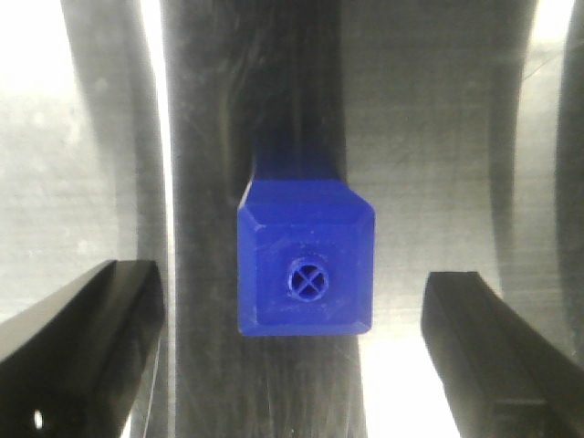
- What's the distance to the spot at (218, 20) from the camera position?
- About 19.2 cm.
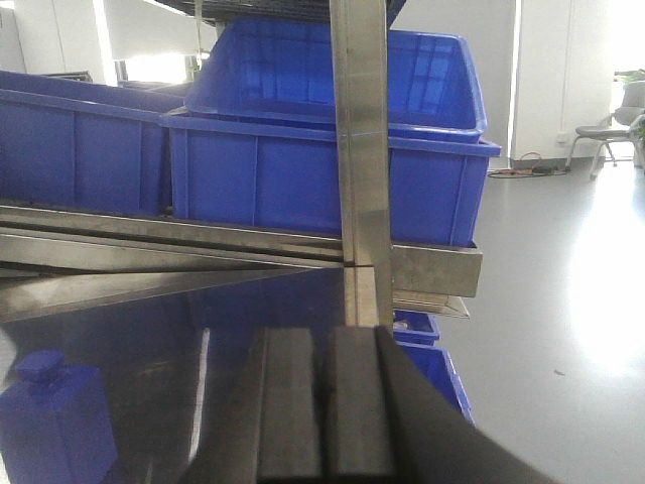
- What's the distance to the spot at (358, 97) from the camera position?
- About 59.3 cm.
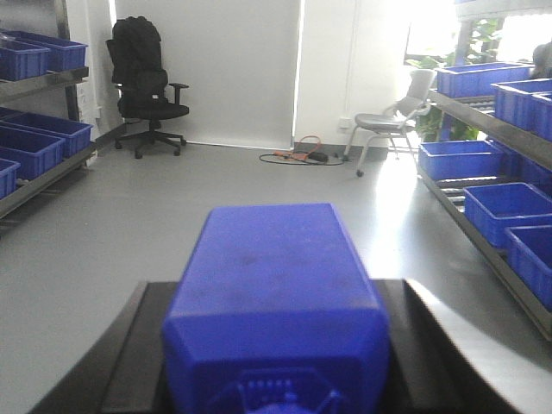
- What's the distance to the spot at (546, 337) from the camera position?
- About 150.9 cm.
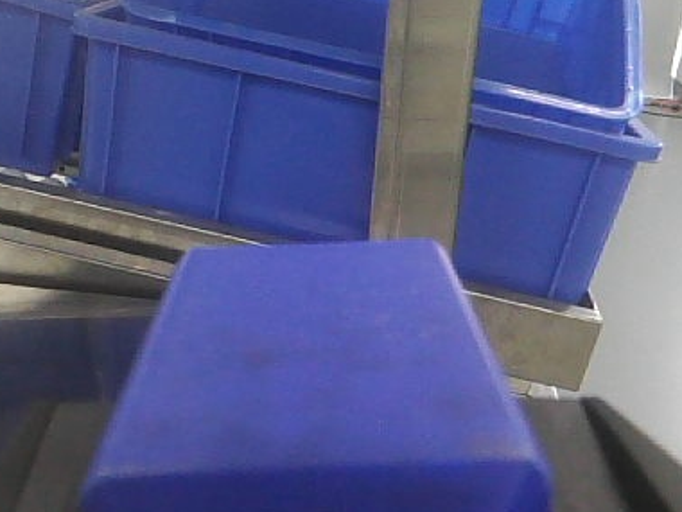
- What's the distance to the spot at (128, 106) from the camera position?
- About 70.8 cm.
